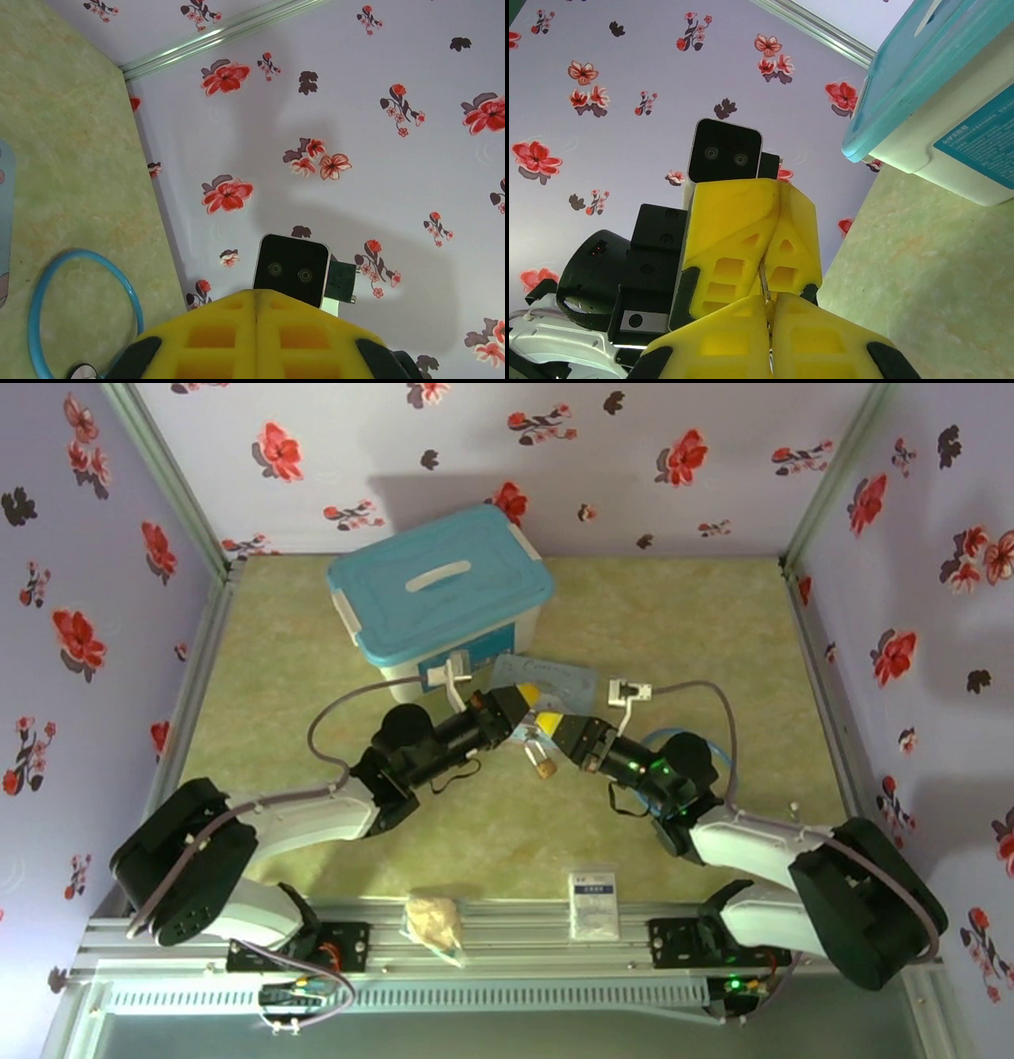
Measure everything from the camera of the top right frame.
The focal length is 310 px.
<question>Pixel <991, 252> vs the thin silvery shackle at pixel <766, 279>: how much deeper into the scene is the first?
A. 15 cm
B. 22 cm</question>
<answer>B</answer>
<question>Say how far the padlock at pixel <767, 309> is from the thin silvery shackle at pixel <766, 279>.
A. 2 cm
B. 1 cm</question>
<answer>A</answer>
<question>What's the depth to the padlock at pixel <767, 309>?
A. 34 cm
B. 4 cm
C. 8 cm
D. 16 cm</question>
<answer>C</answer>
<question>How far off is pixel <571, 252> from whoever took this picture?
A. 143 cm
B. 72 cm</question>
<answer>B</answer>
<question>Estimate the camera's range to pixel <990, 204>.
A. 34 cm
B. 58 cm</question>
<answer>A</answer>
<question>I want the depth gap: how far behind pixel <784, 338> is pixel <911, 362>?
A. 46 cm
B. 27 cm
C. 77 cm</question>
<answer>B</answer>
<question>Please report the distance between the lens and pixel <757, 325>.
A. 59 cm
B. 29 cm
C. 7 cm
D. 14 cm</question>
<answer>C</answer>
